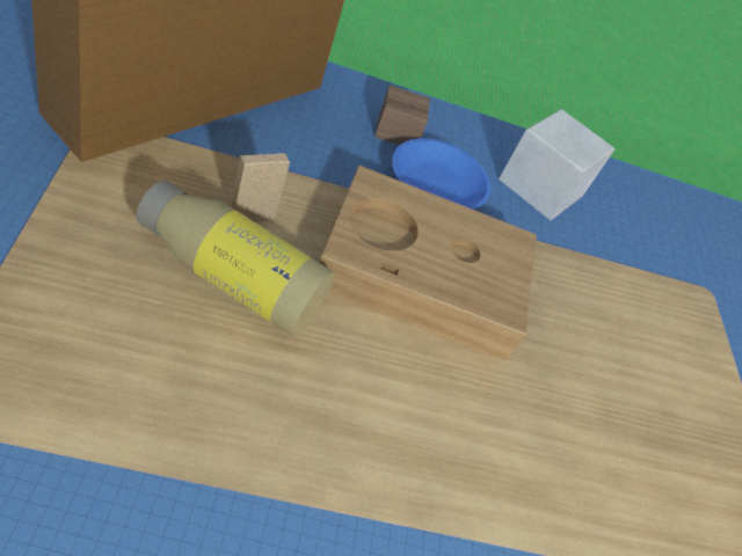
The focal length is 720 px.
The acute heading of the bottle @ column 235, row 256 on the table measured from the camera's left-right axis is 29 degrees.
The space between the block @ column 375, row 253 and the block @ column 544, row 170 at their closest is 0.063 metres.
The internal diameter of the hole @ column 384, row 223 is 0.046 metres.
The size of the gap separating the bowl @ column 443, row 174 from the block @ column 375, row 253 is 0.006 metres.
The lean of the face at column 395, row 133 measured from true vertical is 0 degrees.
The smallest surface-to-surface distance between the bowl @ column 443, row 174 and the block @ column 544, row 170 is 0.023 metres.
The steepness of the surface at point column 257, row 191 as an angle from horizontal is 90 degrees.
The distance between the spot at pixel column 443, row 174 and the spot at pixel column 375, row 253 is 0.139 metres.
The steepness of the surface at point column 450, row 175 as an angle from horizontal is 2 degrees.
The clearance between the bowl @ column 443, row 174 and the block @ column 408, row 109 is 0.005 metres.
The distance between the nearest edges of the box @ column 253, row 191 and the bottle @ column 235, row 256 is 0.015 metres.
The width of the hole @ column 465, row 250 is 0.020 metres.
